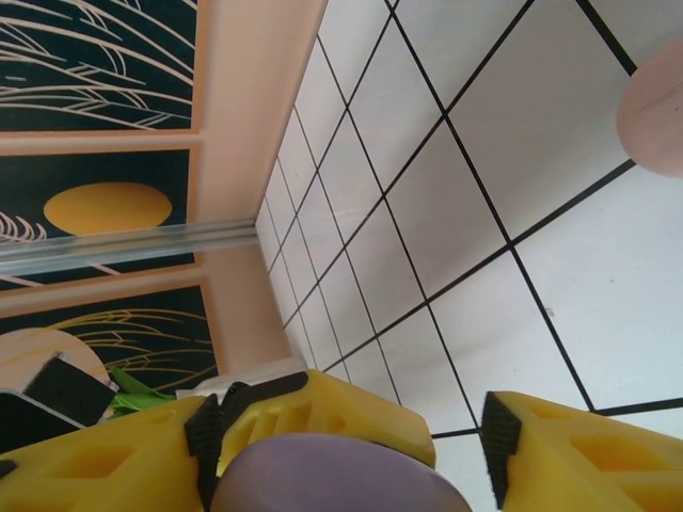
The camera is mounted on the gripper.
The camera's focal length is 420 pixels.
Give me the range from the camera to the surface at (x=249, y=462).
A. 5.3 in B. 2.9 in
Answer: B.
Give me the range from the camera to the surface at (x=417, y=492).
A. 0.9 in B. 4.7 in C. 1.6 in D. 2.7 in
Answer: D.
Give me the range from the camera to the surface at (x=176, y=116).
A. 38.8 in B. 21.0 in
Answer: B.
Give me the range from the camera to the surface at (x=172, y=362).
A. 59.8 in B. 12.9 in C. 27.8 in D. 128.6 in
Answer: C.
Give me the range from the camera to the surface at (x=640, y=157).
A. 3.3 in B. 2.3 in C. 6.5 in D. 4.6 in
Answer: C.
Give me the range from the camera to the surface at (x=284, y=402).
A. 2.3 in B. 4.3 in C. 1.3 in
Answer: B.
